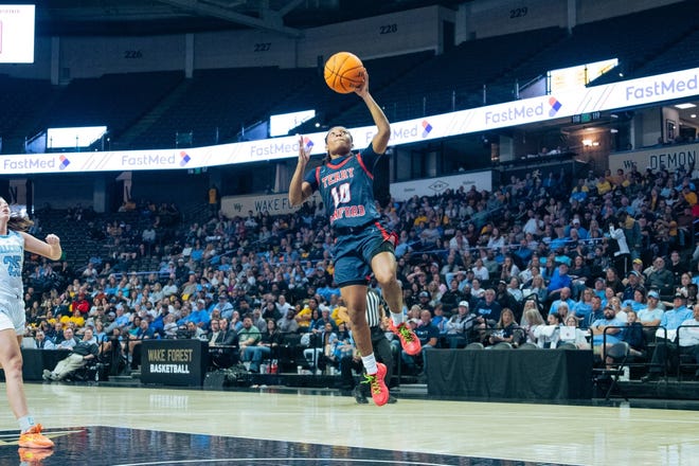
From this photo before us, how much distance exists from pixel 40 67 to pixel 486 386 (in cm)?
3433

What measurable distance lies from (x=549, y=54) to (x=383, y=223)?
23646mm

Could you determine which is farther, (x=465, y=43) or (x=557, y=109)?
(x=465, y=43)

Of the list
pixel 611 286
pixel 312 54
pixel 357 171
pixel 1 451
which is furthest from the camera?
pixel 312 54

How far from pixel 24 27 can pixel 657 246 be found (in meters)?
25.5

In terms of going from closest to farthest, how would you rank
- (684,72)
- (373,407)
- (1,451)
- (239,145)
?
(1,451), (373,407), (684,72), (239,145)

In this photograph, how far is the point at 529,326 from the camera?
44.7 ft

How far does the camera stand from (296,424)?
811 centimetres

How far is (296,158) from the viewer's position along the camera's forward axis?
31578 mm

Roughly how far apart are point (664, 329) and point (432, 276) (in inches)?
285

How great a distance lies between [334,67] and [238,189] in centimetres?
2942

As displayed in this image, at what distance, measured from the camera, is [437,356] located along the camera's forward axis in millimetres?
13289

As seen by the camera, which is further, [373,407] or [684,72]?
[684,72]

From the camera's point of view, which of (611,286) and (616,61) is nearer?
(611,286)

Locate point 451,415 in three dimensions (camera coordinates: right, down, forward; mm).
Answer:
(1060, 1896, 9156)

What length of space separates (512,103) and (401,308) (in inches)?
691

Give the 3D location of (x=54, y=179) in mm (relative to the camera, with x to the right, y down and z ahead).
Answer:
(-13151, -2385, 39344)

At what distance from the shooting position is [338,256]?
25.3 feet

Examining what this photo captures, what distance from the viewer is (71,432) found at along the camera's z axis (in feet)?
23.6

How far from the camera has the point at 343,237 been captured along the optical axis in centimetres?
771

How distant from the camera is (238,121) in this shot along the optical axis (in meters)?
35.2

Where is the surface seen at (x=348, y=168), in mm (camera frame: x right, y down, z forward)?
(-5, -557, 7664)

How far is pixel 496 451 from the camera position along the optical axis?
586cm
